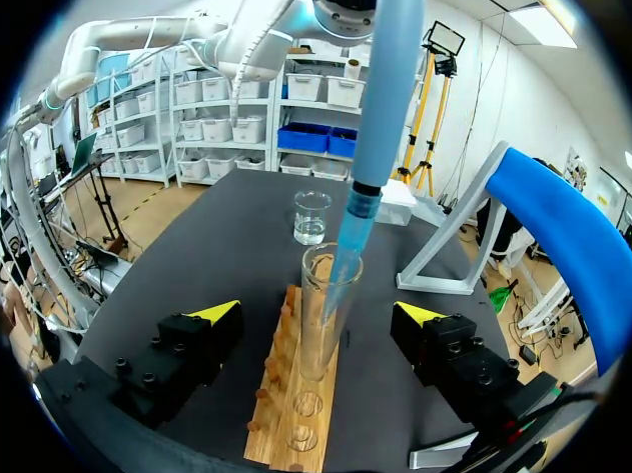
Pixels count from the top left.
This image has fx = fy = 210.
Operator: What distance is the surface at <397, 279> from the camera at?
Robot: The camera is 13.2 inches from the surface at <397, 279>.
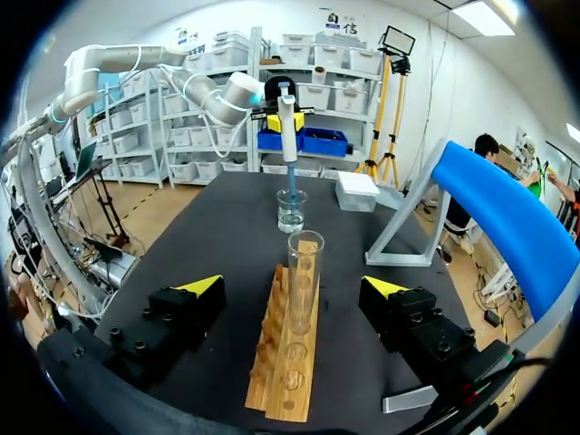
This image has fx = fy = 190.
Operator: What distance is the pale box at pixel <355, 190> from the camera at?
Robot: The camera is 19.1 inches from the pale box at pixel <355, 190>.
